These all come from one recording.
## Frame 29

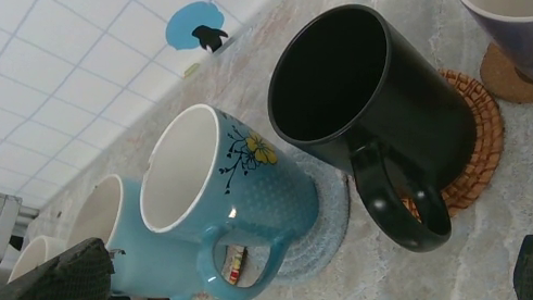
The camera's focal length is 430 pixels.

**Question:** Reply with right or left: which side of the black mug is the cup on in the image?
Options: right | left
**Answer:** left

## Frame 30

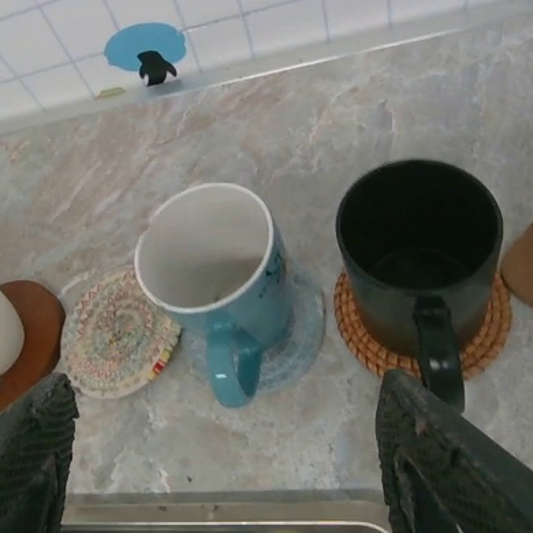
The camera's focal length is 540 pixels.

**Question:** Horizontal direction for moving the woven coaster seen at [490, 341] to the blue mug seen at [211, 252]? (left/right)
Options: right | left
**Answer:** left

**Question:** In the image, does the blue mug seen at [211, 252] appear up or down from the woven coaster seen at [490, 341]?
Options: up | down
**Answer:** up

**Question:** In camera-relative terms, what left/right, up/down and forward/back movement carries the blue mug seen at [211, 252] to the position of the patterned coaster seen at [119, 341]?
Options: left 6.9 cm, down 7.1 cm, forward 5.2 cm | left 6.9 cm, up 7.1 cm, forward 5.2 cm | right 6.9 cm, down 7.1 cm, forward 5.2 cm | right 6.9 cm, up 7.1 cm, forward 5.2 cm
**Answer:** left 6.9 cm, down 7.1 cm, forward 5.2 cm

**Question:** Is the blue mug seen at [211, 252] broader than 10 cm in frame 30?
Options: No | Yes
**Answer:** No

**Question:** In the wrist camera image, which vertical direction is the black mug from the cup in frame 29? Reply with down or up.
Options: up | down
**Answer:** up

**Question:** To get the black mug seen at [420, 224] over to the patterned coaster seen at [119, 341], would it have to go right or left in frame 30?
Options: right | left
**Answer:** left

